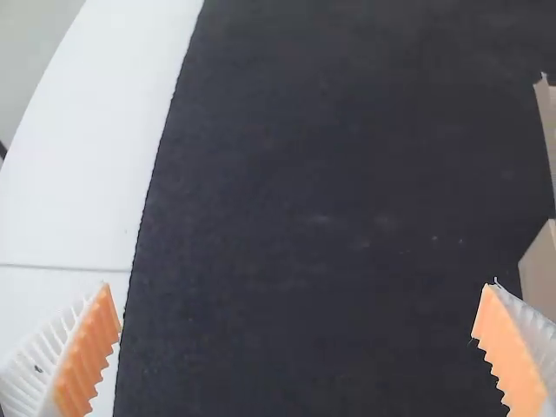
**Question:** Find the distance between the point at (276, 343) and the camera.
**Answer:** 39.5 centimeters

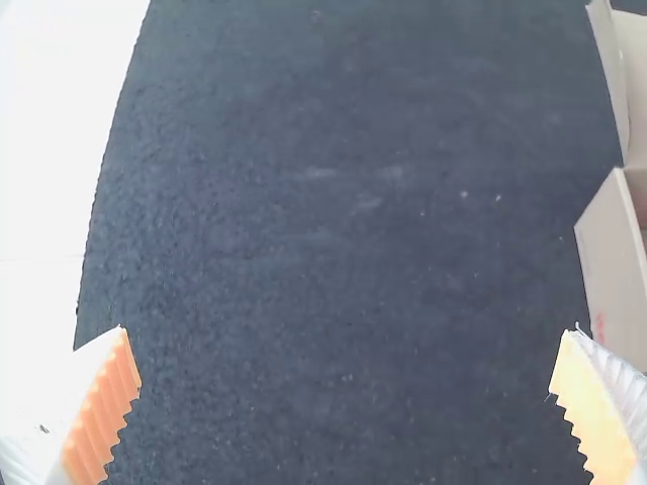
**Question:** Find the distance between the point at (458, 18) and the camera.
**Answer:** 47.8 centimeters

